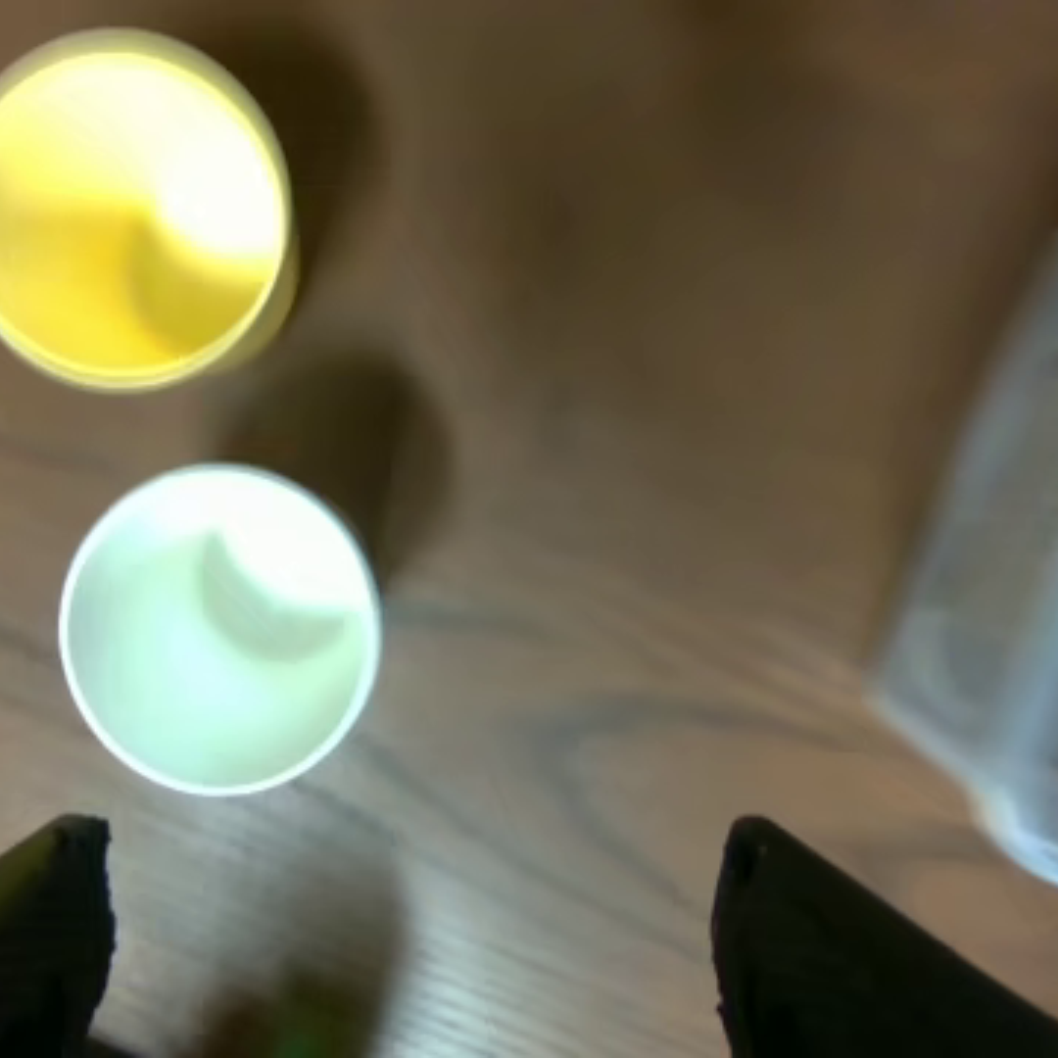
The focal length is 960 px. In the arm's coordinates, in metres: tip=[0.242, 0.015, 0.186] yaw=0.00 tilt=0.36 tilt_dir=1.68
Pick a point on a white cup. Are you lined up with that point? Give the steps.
White cup: at (218, 612)
Spot straight below the gripper: (431, 583)
Error right in the picture: about -0.063 m
Error up in the picture: about -0.009 m
Picture right, in the arm's axes = (cos(yaw), sin(yaw)) = (cos(0.00), sin(0.00)) = (1.000, 0.000)
Picture up, in the arm's axes = (-sin(yaw), cos(yaw)) = (0.000, 1.000)
Move = error right * picture right + error up * picture up = -0.063 * (1.000, 0.000) + (-0.009) * (0.000, 1.000) = (-0.063, -0.009) m
Target = tip + move = (0.242, 0.015) + (-0.063, -0.009) = (0.179, 0.006) m
Length of the move = sqrt((-0.063)^2 + (-0.009)^2) = 0.064 m
Lined up (within 0.02 m)? 0.064 >= 0.02, so no
